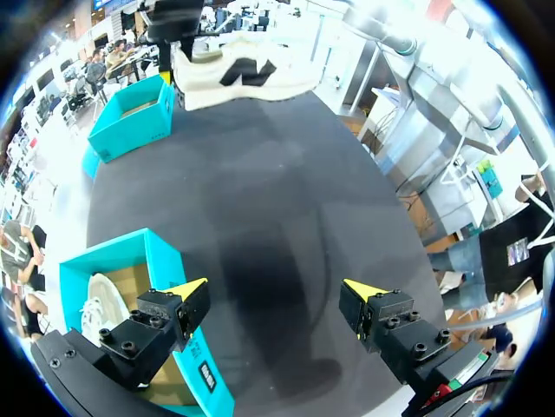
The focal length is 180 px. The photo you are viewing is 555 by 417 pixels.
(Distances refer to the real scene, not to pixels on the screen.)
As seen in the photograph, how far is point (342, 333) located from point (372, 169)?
492 mm

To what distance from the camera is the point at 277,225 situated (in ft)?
1.363

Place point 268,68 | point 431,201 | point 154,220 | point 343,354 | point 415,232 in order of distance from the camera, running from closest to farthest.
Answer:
point 268,68
point 343,354
point 154,220
point 415,232
point 431,201

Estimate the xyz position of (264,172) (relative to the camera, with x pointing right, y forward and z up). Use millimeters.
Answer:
(-29, 478, 106)

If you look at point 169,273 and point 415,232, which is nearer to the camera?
point 169,273

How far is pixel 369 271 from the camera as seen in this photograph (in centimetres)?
38.8

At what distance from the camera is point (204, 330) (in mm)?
295

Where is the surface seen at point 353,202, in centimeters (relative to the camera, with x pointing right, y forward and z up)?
(21.0, 46.8, 2.7)

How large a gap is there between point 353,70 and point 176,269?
2.381 m

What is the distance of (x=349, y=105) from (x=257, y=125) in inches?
83.55

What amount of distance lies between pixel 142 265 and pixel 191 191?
221 millimetres

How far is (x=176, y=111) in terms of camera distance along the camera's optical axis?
58.0 cm

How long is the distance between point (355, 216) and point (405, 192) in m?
0.699

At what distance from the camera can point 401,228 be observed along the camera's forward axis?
45.3 cm

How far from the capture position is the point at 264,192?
0.451 meters

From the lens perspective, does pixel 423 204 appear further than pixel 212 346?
Yes

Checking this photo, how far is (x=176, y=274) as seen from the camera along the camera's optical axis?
299mm

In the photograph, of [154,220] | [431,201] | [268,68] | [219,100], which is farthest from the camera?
[431,201]

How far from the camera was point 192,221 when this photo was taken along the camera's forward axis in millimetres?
396

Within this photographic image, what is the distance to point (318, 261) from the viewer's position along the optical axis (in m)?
0.389

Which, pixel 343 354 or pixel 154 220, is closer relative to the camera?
pixel 343 354

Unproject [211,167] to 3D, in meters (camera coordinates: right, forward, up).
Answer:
(-0.177, 0.469, 0.124)

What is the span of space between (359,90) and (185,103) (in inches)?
86.37
